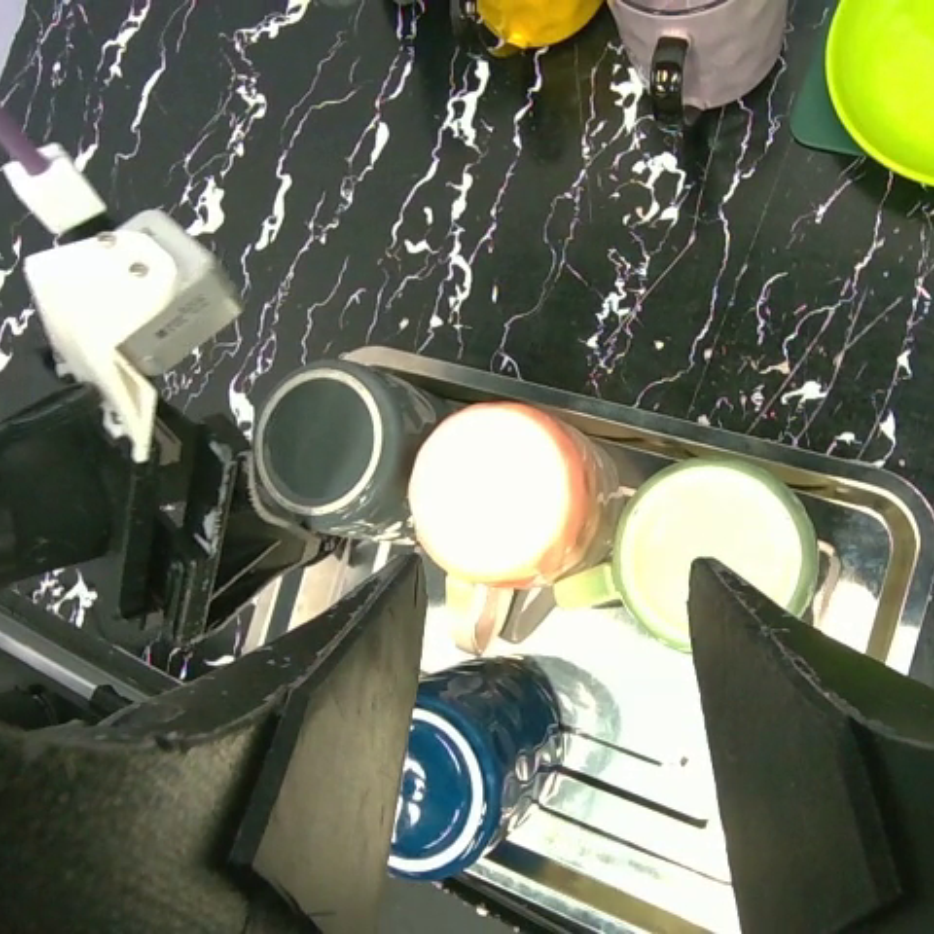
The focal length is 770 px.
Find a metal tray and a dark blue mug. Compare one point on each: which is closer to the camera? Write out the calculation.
Metal tray: at (623, 851), depth ≈ 38.6 cm
Dark blue mug: at (485, 750), depth ≈ 32.8 cm
Comparison: 32.8 < 38.6
Answer: dark blue mug
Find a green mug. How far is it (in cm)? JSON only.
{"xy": [722, 510], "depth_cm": 30.3}
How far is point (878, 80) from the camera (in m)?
0.383
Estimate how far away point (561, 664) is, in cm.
40.6
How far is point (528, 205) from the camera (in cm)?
44.1
